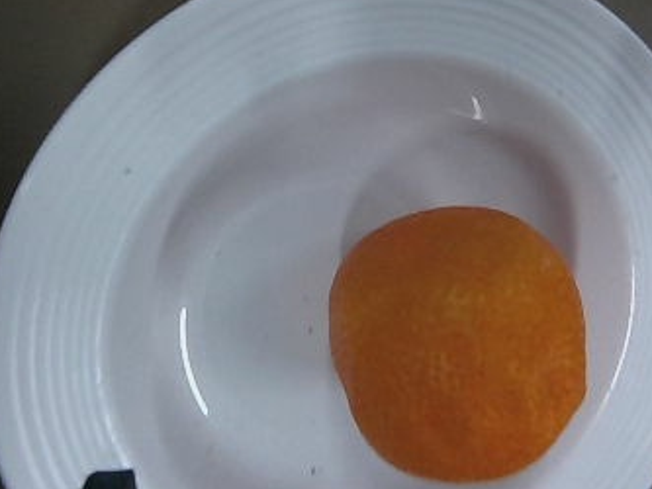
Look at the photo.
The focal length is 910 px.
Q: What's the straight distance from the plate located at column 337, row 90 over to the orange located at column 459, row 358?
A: 82 millimeters.
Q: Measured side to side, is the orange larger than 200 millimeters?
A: No.
